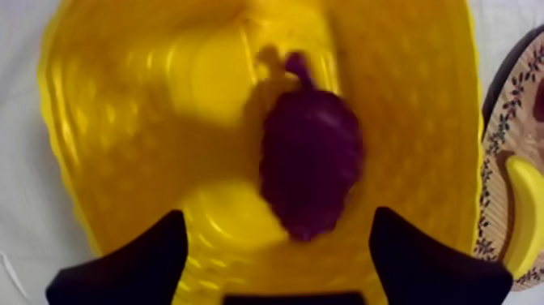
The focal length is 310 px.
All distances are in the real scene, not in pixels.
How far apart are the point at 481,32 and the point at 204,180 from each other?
0.262 metres

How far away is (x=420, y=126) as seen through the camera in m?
0.162

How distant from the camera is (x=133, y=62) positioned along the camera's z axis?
0.180 meters

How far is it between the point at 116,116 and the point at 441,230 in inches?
7.85

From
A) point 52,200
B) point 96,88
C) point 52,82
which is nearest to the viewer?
point 52,82

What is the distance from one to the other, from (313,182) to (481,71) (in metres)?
0.178

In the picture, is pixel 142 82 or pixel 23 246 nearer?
pixel 142 82

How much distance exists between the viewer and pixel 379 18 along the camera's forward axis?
161 millimetres

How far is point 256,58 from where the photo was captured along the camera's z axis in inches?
8.41

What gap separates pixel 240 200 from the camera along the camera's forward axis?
244 millimetres

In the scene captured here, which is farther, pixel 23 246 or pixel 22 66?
pixel 23 246

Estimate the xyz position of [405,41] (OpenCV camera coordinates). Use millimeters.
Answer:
(71, -61, 149)

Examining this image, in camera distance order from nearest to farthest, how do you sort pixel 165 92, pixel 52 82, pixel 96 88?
1. pixel 52 82
2. pixel 96 88
3. pixel 165 92

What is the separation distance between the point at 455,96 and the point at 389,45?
0.185 feet

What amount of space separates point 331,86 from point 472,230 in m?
0.138

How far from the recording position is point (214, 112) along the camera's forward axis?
22.4cm

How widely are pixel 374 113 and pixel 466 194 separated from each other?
91 millimetres

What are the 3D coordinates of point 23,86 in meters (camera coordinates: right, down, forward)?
(-0.229, -0.063, 0.217)

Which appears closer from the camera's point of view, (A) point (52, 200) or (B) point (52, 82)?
(B) point (52, 82)

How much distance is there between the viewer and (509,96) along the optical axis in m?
0.212

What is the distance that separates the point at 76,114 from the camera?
0.425 feet

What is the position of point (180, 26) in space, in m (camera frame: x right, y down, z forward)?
(-0.064, -0.089, 0.198)

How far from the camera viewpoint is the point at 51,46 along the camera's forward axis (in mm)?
103
